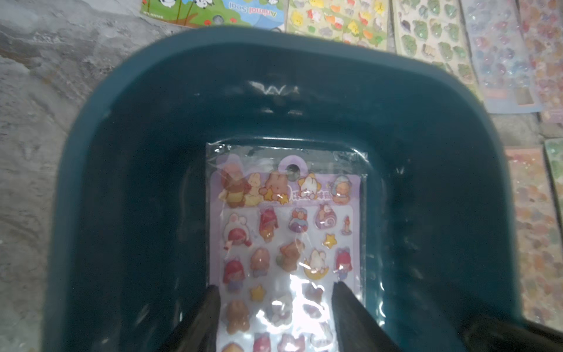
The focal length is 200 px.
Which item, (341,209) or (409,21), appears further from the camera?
(409,21)

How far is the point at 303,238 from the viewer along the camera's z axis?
12.5 centimetres

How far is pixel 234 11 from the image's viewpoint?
14.0 centimetres

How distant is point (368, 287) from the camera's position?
0.457 ft

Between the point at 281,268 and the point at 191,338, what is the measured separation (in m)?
0.065

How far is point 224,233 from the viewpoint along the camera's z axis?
0.380 feet

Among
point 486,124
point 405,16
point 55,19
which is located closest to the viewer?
point 486,124

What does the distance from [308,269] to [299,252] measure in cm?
1.1

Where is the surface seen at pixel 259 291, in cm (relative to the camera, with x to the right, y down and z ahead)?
(-1.0, 6.2, 11.8)

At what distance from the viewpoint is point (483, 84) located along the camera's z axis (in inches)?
8.08

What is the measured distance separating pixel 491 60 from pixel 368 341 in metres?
0.302

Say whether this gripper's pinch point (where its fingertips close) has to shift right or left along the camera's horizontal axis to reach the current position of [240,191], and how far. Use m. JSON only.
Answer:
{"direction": "left", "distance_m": 0.022}

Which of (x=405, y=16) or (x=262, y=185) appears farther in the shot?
(x=405, y=16)

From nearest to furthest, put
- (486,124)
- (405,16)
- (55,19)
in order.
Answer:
(486,124), (55,19), (405,16)

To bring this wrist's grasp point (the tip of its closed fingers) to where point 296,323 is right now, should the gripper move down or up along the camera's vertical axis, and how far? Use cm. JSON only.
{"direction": "down", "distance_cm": 3.2}

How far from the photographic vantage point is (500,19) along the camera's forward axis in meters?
0.223

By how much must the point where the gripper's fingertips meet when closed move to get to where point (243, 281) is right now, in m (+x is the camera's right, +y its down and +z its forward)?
(-0.020, 0.006, 0.021)

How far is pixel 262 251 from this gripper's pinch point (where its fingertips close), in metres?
0.027

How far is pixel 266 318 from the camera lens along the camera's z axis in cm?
11.8

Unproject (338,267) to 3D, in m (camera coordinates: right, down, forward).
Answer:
(0.040, 0.053, 0.128)

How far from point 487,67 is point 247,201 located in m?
0.287

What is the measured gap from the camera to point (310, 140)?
130 mm

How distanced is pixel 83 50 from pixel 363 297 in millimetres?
228

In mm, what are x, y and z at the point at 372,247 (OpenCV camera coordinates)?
(69, 45, 141)

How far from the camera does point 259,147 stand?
12.3 centimetres

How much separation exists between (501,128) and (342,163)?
210mm
